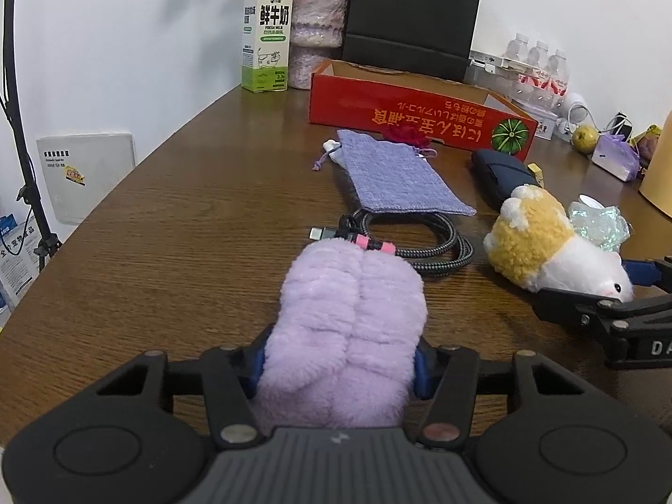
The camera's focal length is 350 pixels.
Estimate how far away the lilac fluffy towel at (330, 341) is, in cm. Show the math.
Actual size ≈ 4.9 cm
Edge pixels: (274, 328), (413, 362)
Apparent size = sqrt((413 - 274)^2 + (362 - 328)^2) = 143 px
Depth = focal length * actual size / apparent size = 350 * 4.9 / 143 = 12.0 cm
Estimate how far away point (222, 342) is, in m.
0.159
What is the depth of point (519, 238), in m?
0.196
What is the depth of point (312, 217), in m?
0.258
